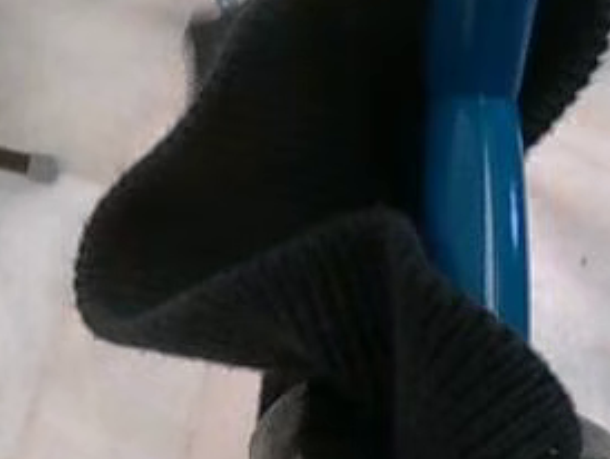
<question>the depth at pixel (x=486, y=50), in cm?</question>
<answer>8.7cm</answer>
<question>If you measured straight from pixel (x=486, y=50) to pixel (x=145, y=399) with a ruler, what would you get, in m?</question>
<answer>0.694m</answer>
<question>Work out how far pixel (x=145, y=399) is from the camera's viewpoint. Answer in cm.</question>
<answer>74.6cm</answer>
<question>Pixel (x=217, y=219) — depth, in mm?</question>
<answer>93mm</answer>
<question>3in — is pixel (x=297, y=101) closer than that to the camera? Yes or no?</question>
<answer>no</answer>
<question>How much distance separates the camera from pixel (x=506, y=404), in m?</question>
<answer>0.060m</answer>
